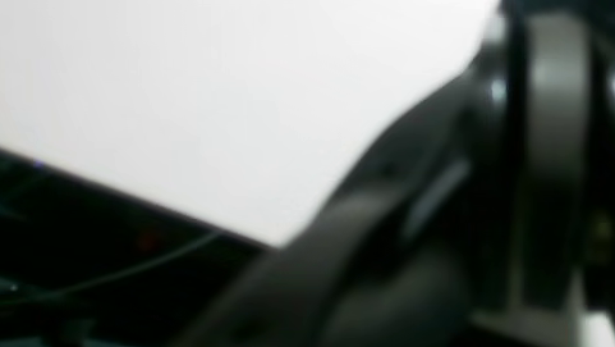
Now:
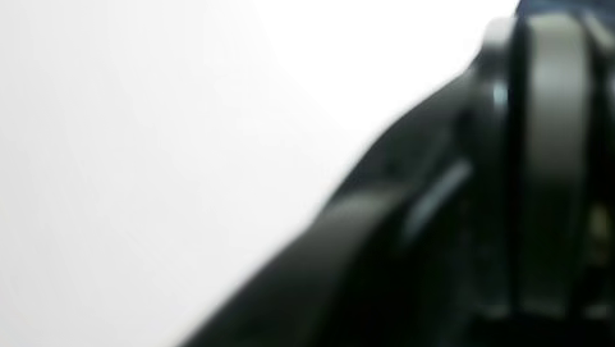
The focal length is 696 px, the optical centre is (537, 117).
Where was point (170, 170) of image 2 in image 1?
out of view
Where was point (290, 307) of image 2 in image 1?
on the gripper
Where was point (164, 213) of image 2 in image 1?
out of view
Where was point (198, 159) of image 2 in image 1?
out of view
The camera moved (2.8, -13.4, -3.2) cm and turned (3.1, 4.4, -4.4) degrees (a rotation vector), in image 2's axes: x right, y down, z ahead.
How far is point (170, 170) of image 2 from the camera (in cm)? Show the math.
Same point in image 1: out of view, so can't triangulate
Depth ≈ 17.5 cm
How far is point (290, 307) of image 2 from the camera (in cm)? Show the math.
Same point in image 1: it moves with the camera, so can't triangulate
Depth ≈ 6.4 cm
